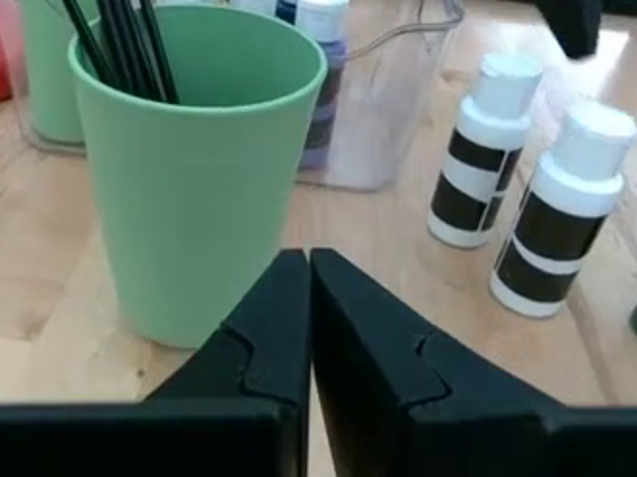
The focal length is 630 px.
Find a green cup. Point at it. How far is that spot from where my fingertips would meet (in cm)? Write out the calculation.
Where the fingertips would meet: pixel (304, 270), depth ≈ 11.0 cm
Green cup: pixel (205, 165), depth ≈ 19.6 cm
Ahead = object depth − fingertip depth = 19.6 − 11.0 = 8.6 cm
Right of the fingertips ≈ -2.3 cm
Down from the fingertips ≈ -1.8 cm
Straight-line distance = √(ahead² + right² + down²) = √(8.6² + (-2.3)² + (-1.8)²) = 9.1 cm
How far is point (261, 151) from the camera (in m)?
0.200
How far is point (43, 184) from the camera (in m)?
0.344
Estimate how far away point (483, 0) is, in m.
0.666
